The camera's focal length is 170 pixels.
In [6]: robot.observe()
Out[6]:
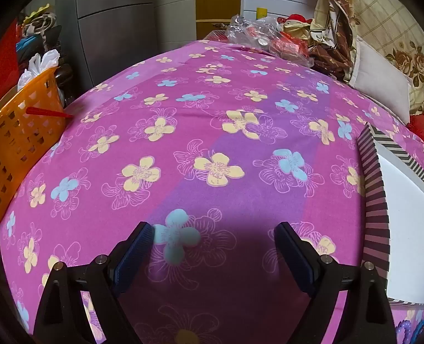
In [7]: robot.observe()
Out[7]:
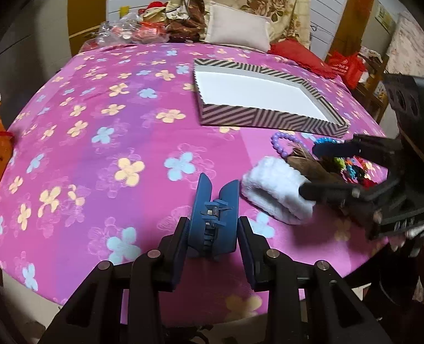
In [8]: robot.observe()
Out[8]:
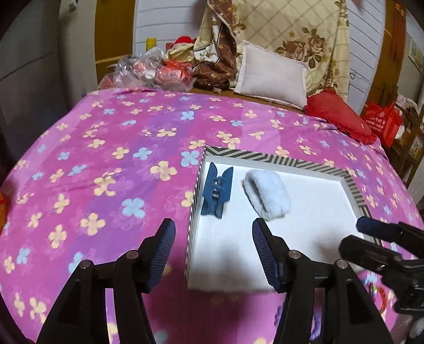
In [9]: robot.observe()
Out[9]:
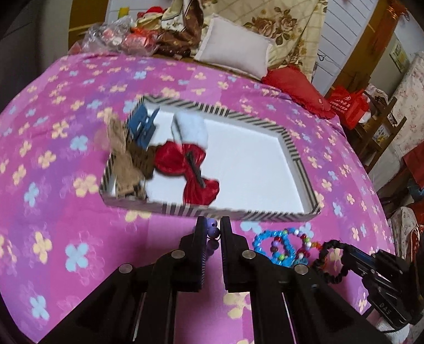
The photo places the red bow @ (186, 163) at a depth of 234 millimeters.
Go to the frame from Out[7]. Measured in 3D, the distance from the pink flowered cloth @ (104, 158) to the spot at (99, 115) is 109 millimeters.
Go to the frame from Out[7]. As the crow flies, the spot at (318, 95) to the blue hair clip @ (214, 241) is 461 millimeters.
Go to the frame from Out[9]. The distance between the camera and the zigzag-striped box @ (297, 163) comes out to 323 millimeters.
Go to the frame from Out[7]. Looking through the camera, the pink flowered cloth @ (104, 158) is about 190 millimeters away.
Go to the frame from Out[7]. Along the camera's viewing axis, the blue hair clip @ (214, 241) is 115 millimeters out.
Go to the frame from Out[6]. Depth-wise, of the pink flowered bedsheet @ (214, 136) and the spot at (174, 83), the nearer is the pink flowered bedsheet @ (214, 136).
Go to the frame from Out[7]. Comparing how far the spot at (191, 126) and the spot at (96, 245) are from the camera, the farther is the spot at (191, 126).
